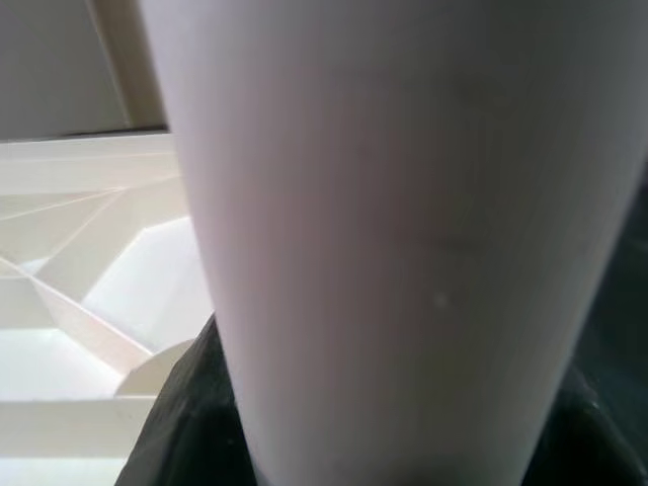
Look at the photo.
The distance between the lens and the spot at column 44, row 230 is 0.258 m.
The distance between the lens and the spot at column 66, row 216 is 0.266 m.
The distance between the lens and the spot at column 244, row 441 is 0.063 m.
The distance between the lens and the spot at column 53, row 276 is 0.216 m.
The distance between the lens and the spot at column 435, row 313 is 0.053 m.
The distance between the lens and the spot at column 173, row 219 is 0.292 m.
